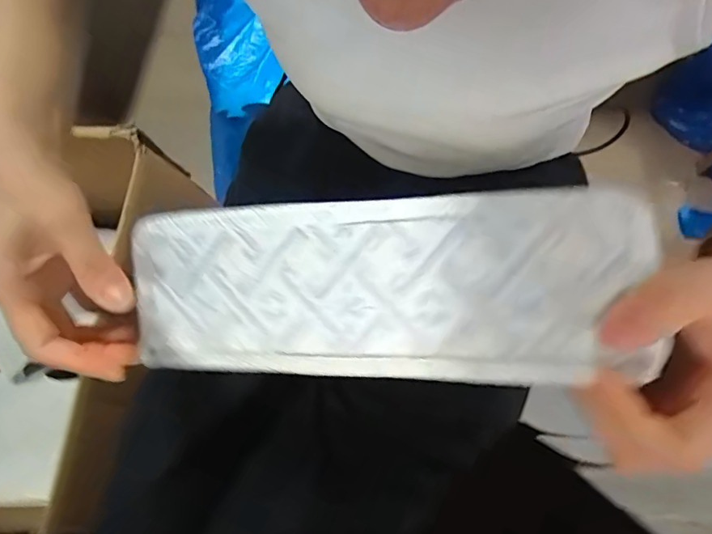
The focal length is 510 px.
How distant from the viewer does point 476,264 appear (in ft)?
0.830

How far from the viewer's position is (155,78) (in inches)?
55.89

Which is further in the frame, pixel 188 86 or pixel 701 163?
pixel 188 86

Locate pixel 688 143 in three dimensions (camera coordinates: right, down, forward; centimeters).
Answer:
(80.5, -29.9, 126.8)

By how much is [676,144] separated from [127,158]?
1.249 m

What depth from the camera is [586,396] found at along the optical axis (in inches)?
9.36

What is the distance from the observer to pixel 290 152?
0.511 metres

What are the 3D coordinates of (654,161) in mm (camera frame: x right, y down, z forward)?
(716, -254, 1258)

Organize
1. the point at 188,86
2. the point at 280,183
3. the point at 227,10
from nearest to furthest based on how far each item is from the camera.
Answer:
the point at 280,183
the point at 227,10
the point at 188,86

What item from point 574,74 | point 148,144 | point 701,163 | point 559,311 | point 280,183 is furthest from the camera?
point 701,163

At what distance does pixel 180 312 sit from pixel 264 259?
6.5cm

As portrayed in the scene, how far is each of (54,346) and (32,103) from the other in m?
0.157

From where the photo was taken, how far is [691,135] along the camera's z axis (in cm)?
126.0

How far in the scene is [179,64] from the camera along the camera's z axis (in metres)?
1.496

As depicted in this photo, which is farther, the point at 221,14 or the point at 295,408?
the point at 221,14

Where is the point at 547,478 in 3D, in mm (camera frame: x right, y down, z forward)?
(307, 340, 835)

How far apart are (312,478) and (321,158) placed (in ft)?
0.995

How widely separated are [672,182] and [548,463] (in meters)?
0.783

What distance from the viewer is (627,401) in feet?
0.722

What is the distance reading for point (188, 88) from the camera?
4.946 feet

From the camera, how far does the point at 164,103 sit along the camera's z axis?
142.8 centimetres

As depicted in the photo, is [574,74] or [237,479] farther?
[237,479]

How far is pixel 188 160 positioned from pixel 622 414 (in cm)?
146.6
